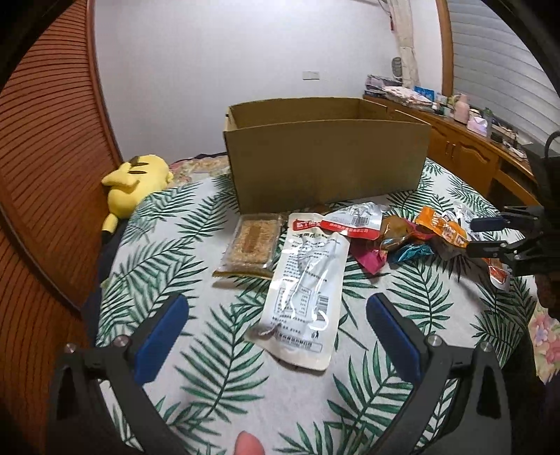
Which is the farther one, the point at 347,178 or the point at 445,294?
the point at 347,178

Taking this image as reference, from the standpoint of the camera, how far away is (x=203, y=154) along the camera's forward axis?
124.1 centimetres

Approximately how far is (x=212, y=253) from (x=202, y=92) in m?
1.870

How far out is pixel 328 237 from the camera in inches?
8.87

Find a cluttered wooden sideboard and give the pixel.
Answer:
(466, 151)

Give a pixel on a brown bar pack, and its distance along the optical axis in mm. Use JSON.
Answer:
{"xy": [253, 242], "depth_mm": 231}

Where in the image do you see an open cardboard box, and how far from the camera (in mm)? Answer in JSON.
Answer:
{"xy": [326, 165], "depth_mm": 264}

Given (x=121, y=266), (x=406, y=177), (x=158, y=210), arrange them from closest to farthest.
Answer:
(x=121, y=266) → (x=406, y=177) → (x=158, y=210)

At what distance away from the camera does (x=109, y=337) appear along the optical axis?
0.522 feet

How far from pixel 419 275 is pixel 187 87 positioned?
2029 mm

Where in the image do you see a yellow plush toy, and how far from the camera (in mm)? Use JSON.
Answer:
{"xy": [134, 182], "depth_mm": 704}

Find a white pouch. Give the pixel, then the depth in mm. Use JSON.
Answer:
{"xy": [305, 291], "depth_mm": 181}

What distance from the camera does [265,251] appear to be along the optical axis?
0.220 metres

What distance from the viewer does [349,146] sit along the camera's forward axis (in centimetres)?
24.9

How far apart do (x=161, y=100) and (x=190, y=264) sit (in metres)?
1.929

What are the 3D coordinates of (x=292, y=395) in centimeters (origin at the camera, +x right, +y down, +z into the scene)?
(1.1, 12.4, 12.9)

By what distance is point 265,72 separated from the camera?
1.531 metres

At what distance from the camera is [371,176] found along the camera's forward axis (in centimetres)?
28.9

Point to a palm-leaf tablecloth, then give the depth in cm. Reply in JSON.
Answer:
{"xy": [216, 354], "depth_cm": 15.8}

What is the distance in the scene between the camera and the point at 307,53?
1.463 metres

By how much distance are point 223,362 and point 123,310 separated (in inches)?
5.47

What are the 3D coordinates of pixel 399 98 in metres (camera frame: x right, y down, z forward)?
(1.025, -1.130, 1.346)

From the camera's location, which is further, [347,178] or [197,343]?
[347,178]
